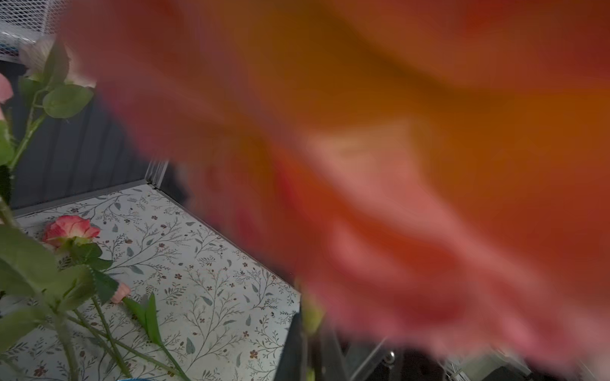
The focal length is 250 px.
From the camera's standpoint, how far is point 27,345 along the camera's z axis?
0.403 metres

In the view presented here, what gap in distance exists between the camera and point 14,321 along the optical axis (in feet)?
0.495

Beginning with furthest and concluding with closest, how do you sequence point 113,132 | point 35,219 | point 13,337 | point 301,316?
point 113,132, point 35,219, point 13,337, point 301,316

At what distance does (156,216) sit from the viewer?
0.764 meters

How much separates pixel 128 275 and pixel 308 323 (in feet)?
2.099

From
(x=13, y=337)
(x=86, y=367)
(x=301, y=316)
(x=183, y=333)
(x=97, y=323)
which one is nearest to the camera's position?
(x=301, y=316)

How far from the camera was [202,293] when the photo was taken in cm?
63.1

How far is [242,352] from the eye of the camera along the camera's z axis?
1.847ft

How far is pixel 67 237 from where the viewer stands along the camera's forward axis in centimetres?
53.7

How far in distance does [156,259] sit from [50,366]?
260mm

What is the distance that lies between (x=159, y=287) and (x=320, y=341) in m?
0.633

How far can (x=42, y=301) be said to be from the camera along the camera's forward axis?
0.164 metres

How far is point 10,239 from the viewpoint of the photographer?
14.0 centimetres

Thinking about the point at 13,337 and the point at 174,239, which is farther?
the point at 174,239

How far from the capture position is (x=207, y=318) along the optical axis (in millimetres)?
586

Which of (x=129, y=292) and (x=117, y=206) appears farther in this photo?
(x=117, y=206)

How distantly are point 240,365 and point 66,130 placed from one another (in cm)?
62.5

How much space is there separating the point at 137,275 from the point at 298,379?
2.148ft

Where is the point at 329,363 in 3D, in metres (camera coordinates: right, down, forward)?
(0.007, 0.044, 0.070)

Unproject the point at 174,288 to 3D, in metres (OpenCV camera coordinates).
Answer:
(-0.305, 0.214, 0.606)

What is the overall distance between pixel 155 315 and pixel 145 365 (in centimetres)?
8.5

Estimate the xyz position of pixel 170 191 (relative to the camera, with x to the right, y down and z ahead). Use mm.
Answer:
(-487, 1, 929)

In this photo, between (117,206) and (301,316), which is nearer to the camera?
(301,316)
